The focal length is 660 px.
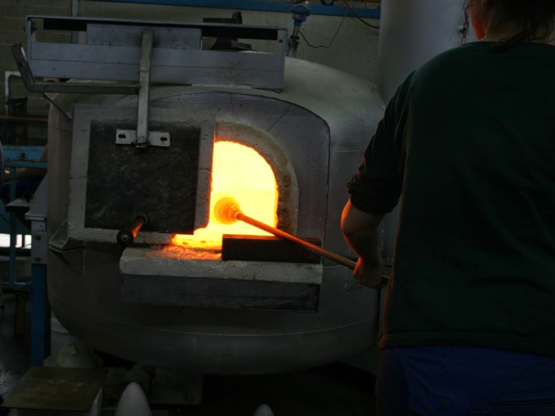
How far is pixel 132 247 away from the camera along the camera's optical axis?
77.8 inches

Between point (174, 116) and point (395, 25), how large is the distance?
1.07 meters

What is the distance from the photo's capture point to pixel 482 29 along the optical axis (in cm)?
115

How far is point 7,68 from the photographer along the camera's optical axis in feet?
23.8

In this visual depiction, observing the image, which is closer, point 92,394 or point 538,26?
point 538,26

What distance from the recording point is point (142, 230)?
1.92 metres

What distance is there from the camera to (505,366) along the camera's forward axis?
1.01 metres

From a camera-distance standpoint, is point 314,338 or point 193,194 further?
point 314,338

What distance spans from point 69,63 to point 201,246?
0.70 meters

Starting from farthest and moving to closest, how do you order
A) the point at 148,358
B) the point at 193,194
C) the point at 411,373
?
the point at 148,358, the point at 193,194, the point at 411,373

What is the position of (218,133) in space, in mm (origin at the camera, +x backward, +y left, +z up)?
(-2059, 185, 234)

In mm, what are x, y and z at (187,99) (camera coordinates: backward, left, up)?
(-2105, 287, 347)

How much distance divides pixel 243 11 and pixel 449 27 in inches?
69.6

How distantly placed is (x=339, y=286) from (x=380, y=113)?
649 mm

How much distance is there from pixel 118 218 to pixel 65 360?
1.10m

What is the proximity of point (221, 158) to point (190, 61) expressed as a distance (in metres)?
0.61

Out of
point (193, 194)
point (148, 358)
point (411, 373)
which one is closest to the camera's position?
point (411, 373)

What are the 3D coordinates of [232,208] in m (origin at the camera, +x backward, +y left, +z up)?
(-2.23, 0.15, 0.00)

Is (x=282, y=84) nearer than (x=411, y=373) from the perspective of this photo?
No

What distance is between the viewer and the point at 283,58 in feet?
6.80

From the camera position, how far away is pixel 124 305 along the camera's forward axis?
2.21m

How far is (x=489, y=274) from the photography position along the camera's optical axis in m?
1.01

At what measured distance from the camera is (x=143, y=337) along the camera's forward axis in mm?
2223
